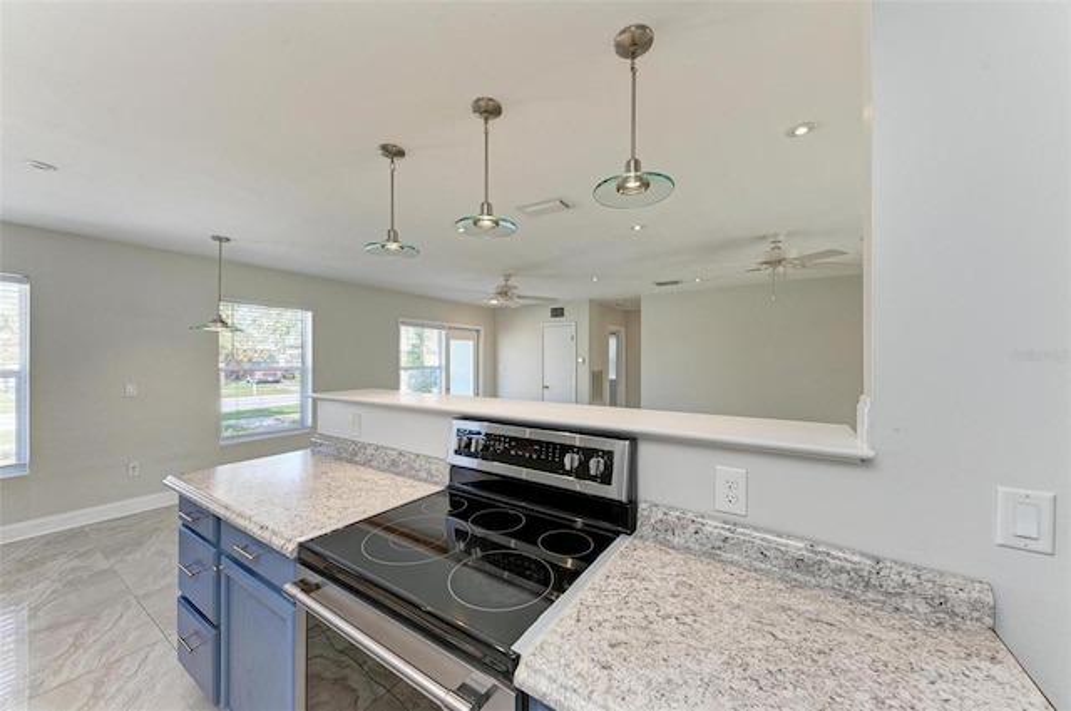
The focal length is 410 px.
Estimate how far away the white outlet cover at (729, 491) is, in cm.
108.7
